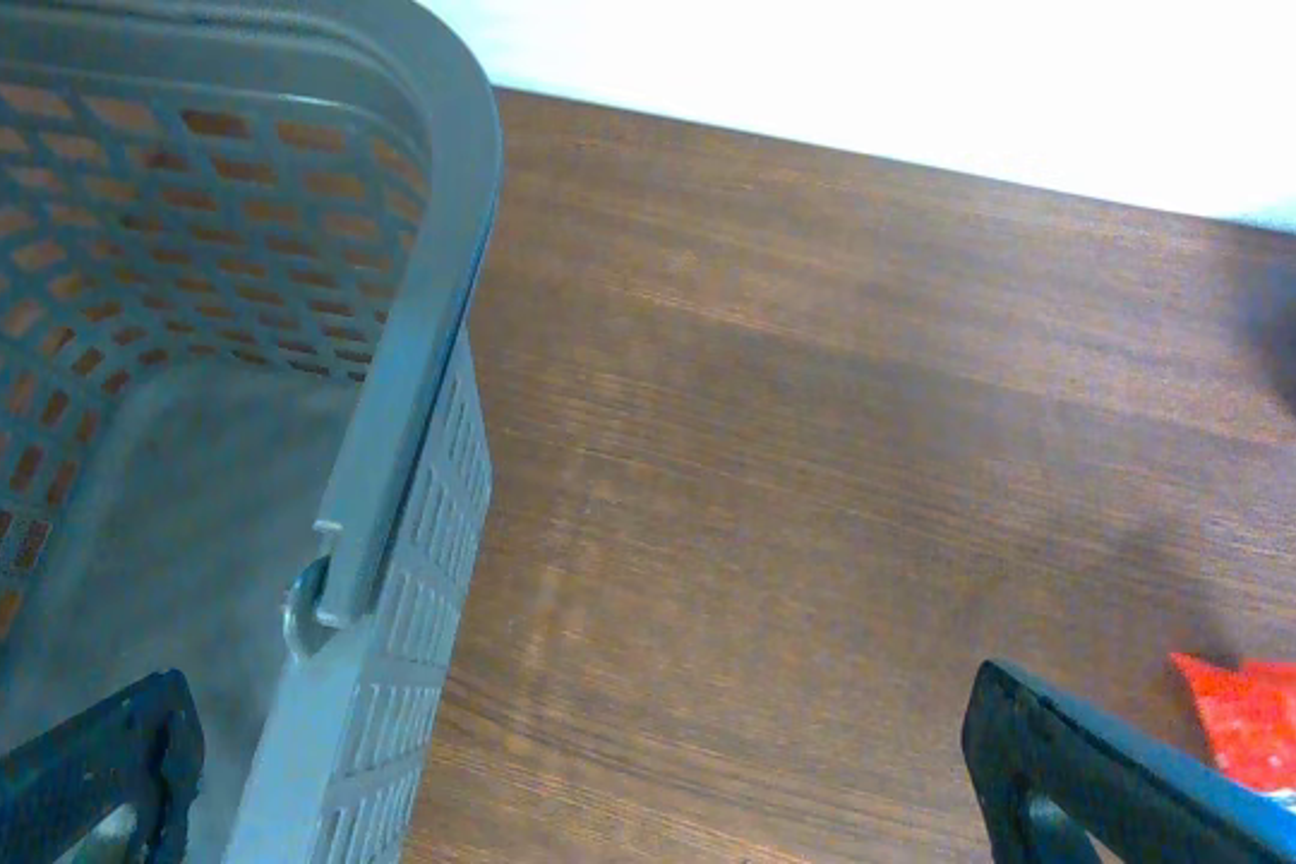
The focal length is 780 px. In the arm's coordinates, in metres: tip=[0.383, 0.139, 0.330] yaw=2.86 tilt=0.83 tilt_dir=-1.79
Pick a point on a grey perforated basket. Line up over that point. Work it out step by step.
Grey perforated basket: at (157, 193)
Spot straight below the gripper: (632, 733)
Error right in the image ≈ -0.188 m
Error up in the image ≈ 0.204 m
Image right, in the arm's axes = (cos(yaw), sin(yaw)) = (cos(2.86), sin(2.86)) = (-0.961, 0.278)
Image up, in the arm's axes = (-sin(yaw), cos(yaw)) = (-0.278, -0.961)
Move = error right · image right + error up · image up = -0.188 · (-0.961, 0.278) + 0.204 · (-0.278, -0.961) = (0.124, -0.248) m
Goal = tip + move = (0.383, 0.139) + (0.124, -0.248) = (0.507, -0.109) m
Distance to move = √(0.124² + (-0.248)²) = 0.277 m
Lined up before moving (within 0.02 m)? 0.277 ≥ 0.02, so no
